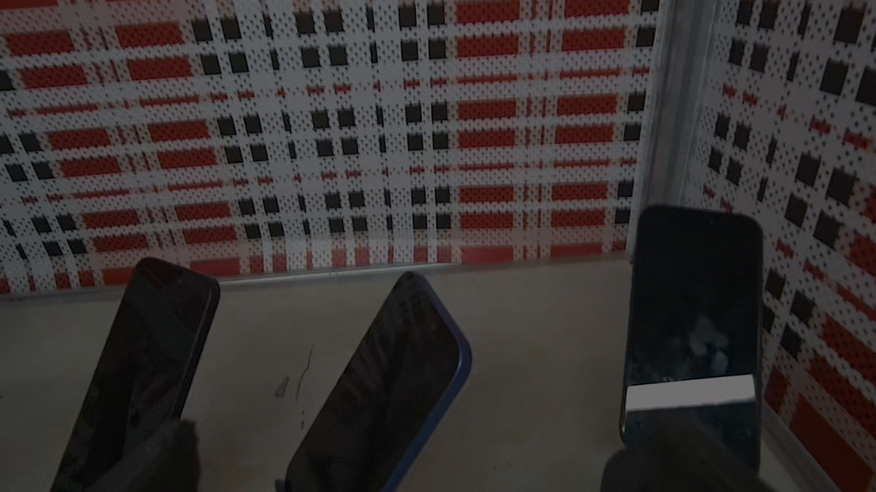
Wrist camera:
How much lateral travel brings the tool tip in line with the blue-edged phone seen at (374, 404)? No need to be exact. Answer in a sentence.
To line the gripper up with the blue-edged phone seen at (374, 404), it needs to move 2 centimeters to the left.

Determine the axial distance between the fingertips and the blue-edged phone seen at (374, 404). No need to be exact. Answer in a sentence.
The forward offset of the blue-edged phone seen at (374, 404) from the gripper's fingertips along the tool axis is 10 centimeters.

